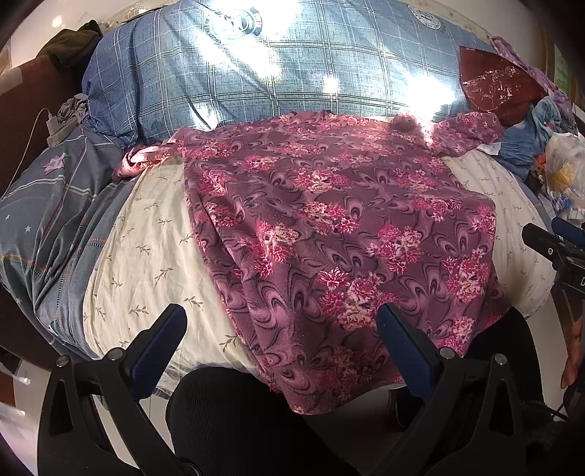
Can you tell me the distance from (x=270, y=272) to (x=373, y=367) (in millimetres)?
130

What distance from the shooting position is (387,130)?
1.337 feet

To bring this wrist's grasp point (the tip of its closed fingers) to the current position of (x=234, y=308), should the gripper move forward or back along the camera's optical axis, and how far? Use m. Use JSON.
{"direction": "forward", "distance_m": 0.059}

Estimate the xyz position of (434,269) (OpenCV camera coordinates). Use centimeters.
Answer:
(15.9, 3.0, 19.4)

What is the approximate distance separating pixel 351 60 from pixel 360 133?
24.0 centimetres

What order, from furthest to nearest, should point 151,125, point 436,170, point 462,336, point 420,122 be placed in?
point 151,125 → point 420,122 → point 436,170 → point 462,336

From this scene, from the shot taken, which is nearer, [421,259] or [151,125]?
[421,259]

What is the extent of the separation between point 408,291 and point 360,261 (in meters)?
0.056

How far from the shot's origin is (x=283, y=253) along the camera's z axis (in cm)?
19.1

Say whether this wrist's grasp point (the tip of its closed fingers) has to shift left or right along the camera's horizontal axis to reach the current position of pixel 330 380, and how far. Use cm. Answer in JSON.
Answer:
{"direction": "right", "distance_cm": 4.0}

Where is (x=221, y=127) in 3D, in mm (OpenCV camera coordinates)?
(-150, -280, 494)

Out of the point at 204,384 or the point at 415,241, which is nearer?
the point at 204,384

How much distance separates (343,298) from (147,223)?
0.824 feet

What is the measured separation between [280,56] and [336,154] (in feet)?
1.076

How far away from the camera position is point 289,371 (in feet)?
0.502

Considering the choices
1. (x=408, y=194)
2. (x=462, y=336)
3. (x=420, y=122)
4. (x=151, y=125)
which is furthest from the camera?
(x=151, y=125)

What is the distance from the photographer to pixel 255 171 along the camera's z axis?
302 millimetres

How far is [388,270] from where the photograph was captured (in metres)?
0.202

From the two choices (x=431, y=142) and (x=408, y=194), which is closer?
(x=408, y=194)

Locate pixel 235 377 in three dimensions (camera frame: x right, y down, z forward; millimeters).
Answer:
(-44, 129, 181)

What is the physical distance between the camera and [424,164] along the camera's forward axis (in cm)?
30.0

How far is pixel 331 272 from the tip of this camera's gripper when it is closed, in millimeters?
73

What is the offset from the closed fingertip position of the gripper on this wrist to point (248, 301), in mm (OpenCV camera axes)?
(-28, 16, 51)

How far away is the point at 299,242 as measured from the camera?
199 mm

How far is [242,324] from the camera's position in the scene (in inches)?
7.24

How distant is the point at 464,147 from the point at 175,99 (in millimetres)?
696

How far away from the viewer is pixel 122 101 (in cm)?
40.1
